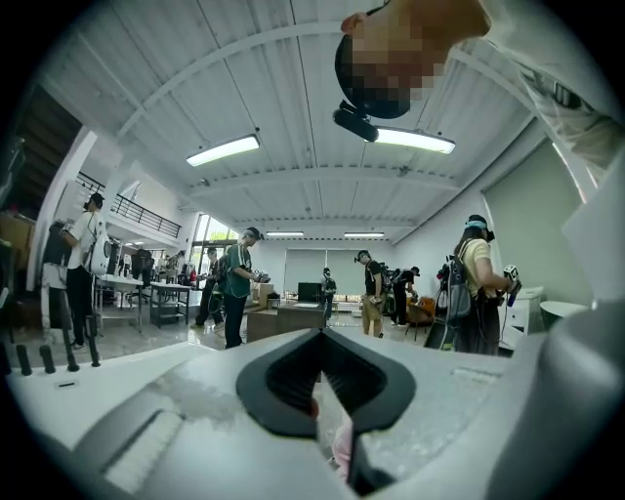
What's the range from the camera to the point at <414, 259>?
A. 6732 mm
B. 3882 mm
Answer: B. 3882 mm
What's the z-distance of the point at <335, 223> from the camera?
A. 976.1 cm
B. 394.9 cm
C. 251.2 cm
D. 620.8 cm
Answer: B. 394.9 cm
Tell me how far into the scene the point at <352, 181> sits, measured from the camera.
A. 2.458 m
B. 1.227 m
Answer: A. 2.458 m
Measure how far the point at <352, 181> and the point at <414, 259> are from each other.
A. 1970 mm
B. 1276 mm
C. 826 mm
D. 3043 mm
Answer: D. 3043 mm
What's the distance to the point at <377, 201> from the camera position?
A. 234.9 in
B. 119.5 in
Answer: B. 119.5 in
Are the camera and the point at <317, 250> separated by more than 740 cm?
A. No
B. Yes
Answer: A. No
